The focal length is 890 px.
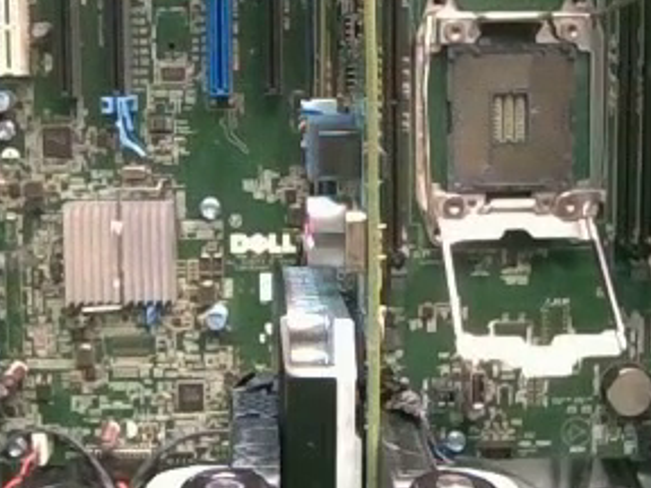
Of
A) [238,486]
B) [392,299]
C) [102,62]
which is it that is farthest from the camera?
[392,299]

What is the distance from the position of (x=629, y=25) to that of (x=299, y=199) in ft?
0.488

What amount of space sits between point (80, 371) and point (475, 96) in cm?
19.7

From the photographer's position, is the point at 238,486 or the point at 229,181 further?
the point at 229,181

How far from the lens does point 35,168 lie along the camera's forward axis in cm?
35.3

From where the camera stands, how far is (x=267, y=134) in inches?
14.03

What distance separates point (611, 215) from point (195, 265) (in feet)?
0.559

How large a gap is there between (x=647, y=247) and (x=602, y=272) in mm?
34

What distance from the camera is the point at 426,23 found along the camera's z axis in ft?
1.144

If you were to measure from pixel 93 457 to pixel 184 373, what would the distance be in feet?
0.163

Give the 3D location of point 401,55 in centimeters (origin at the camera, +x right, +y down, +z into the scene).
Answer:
(3.0, -7.5, 35.1)

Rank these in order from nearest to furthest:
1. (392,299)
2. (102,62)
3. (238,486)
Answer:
(238,486), (102,62), (392,299)

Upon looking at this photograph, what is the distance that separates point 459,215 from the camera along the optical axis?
359 millimetres

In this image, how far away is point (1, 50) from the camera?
33.1 centimetres

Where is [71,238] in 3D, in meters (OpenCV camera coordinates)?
(-0.102, -0.002, 0.354)

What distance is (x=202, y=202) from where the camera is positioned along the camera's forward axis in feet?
1.177

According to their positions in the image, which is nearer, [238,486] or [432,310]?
[238,486]

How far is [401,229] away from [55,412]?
162 mm

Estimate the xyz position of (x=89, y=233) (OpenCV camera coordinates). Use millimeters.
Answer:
(-95, -4, 355)

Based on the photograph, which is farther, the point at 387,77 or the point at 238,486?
the point at 387,77

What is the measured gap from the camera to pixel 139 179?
356 mm

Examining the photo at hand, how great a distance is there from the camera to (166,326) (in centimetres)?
36.9

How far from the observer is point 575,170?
0.364 metres
